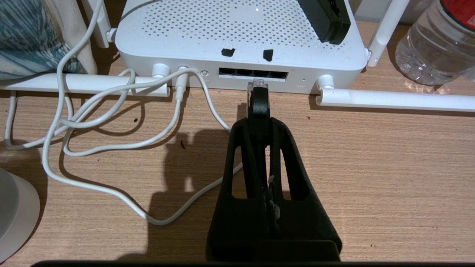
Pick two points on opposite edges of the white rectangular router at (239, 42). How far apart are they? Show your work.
True size ≈ 19.9 cm
Edge pixels: (115, 35), (366, 50)
Size in pixels = √((366 - 115)² + (50 - 35)²) = 251 px
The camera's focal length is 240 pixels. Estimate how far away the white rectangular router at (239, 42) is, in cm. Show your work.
Depth = focal length · true size / size in pixels = 240 · 19.9 / 251 = 19.0 cm
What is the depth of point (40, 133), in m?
0.175
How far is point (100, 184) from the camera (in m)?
0.162
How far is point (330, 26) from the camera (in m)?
0.181
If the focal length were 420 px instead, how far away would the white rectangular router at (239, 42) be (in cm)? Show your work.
Depth = focal length · true size / size in pixels = 420 · 19.9 / 251 = 33.3 cm
